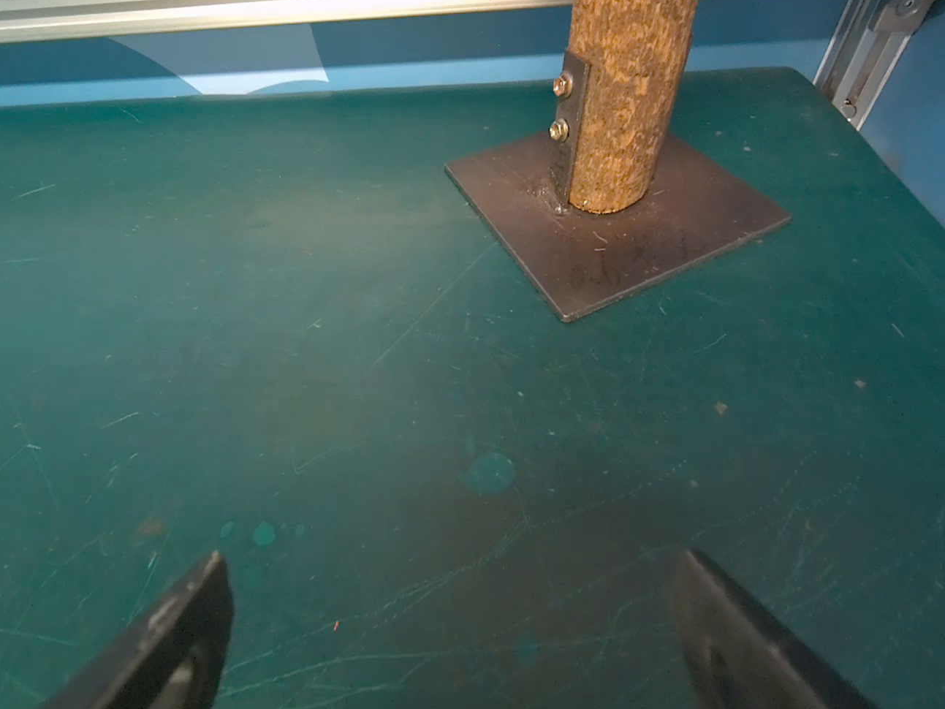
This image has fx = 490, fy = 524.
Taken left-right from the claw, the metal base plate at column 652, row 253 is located 11.1 cm right.
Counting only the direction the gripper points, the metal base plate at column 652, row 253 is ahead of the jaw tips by 18.8 cm.
